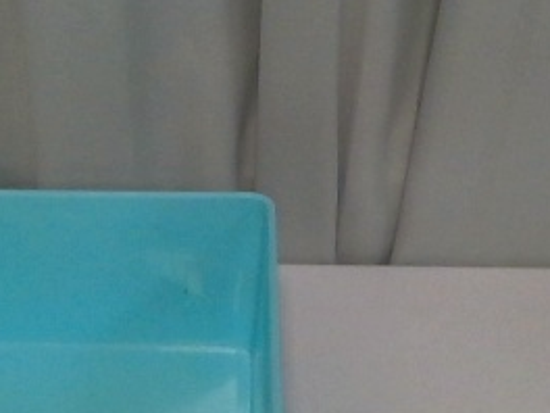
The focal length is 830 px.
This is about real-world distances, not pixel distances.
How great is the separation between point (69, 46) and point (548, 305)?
0.336 metres

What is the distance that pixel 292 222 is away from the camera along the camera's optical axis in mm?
538

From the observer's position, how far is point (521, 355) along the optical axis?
49.9 centimetres

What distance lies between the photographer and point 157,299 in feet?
1.525

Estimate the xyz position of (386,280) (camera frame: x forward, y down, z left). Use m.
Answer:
(0.554, 0.049, -0.073)

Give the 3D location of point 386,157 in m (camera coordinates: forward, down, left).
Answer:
(0.517, -0.030, -0.068)

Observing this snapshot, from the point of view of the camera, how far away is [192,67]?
18.54 inches

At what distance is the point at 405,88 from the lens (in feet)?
1.616

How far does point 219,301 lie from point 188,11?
6.32 inches

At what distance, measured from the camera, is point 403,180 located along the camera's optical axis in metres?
0.531

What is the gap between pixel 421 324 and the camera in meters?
0.518

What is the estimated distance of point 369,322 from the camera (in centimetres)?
51.7

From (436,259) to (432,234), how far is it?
0.075 ft

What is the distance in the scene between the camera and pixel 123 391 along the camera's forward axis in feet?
1.478

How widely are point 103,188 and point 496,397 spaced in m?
0.259

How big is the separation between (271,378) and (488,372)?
204 mm

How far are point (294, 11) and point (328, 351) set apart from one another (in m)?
0.196

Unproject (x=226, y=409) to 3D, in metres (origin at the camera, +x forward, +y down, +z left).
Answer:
(0.442, 0.108, 0.026)
